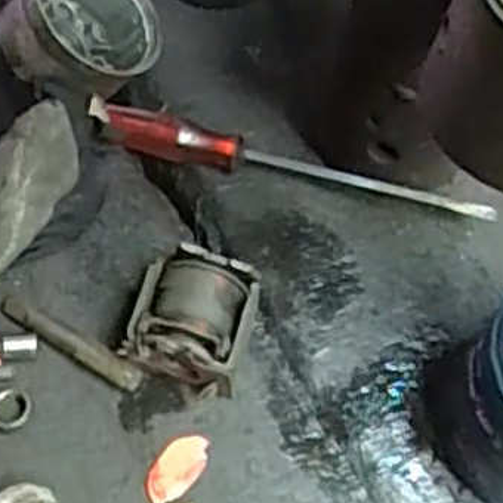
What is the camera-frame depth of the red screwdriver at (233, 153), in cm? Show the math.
Edges: (100, 121), (496, 219)
True span parallel to the image plane ≈ 23.3 cm
Span in pixels = √((496 − 100)² + (219 − 121)²) = 408 px
Focal length ≈ 910 px
Depth = focal length × true span ÷ span in pixels = 910 × 23.3 ÷ 408 = 52.0 cm
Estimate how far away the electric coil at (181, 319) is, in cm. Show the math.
Edges: (215, 253), (170, 379)
True span parallel to the image plane ≈ 6.8 cm
Span in pixels = √((215 − 170)² + (379 − 253)²) = 134 px
Depth = focal length × true span ÷ span in pixels = 910 × 6.8 ÷ 134 = 46.2 cm
